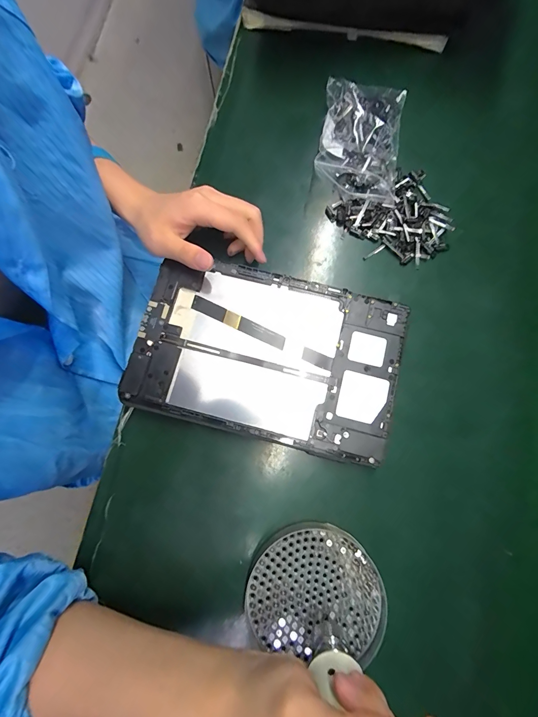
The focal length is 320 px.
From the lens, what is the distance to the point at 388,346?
29.9cm

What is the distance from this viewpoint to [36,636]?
0.217 m

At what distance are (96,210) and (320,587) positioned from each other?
0.392 m

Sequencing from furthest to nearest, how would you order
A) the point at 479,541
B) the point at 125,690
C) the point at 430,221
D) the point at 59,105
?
1. the point at 430,221
2. the point at 479,541
3. the point at 59,105
4. the point at 125,690

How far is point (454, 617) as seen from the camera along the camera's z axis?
28.2cm

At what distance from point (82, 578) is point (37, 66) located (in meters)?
0.379

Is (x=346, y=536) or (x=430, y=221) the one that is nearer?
(x=346, y=536)

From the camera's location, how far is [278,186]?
367 mm

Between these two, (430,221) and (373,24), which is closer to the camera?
(430,221)

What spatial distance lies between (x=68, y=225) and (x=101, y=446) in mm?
238

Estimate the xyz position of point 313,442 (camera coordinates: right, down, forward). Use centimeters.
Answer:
(3.9, 7.4, 28.3)

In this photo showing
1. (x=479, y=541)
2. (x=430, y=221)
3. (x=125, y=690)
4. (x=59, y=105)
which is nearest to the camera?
(x=125, y=690)

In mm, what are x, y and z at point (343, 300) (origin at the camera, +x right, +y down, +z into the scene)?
(71, -55, 306)

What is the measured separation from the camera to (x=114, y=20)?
1419 millimetres

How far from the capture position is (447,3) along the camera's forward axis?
0.356 meters

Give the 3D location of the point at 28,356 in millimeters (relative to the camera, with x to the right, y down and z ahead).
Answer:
(-225, -2, 301)

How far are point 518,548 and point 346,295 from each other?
0.277 meters

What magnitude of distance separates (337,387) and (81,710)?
0.933 ft

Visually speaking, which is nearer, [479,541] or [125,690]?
[125,690]

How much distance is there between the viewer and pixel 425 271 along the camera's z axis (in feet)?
1.104

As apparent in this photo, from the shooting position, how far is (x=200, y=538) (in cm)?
29.4

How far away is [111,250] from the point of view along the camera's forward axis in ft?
1.082

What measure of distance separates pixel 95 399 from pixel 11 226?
233mm
